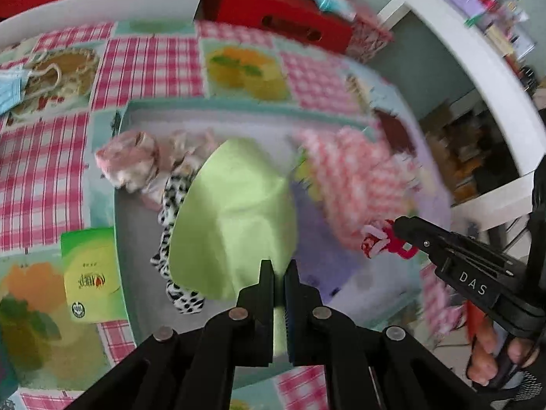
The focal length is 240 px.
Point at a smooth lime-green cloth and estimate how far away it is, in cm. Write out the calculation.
Location: (233, 211)
Endpoints: (205, 297), (269, 162)
Size in pixels = √((269 − 205)² + (297 − 162)²) = 149 px
Physical size ≈ 9.1 cm
Distance from the camera = focal length × physical size / size in pixels = 240 × 9.1 / 149 = 14.7 cm
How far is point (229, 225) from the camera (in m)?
0.134
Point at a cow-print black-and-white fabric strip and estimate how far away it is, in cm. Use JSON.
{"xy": [171, 211], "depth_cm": 14.0}
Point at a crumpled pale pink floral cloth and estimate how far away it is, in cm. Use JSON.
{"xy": [128, 160], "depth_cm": 13.5}
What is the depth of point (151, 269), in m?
0.154
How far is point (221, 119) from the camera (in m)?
0.220
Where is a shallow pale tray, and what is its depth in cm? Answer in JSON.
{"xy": [138, 250], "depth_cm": 15.4}
